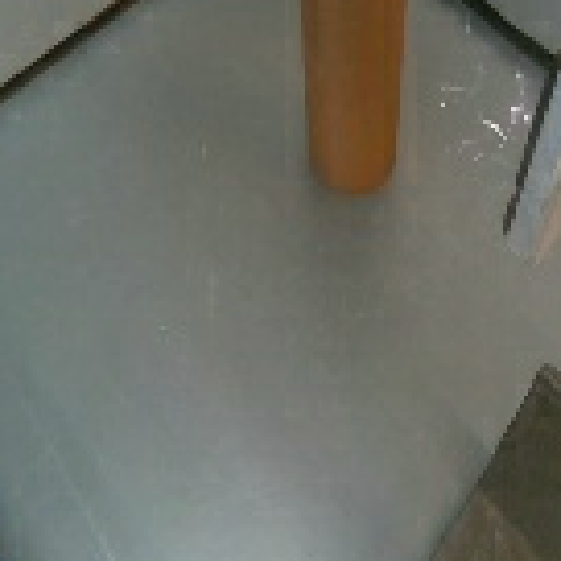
What's farther from the viewpoint: pixel (480, 542) or pixel (26, 59)? Pixel (26, 59)
What's farther from the viewpoint: pixel (208, 84) or pixel (216, 546)? Pixel (208, 84)
Pixel (435, 464) is how far from pixel (352, 497)? 31 millimeters
How far is pixel (208, 84) to pixel (26, 59)? 89 millimeters
Give an estimate of the distance between pixel (480, 542) and pixel (216, 546). 90 millimeters
Estimate depth: pixel (150, 451). 249 millimeters
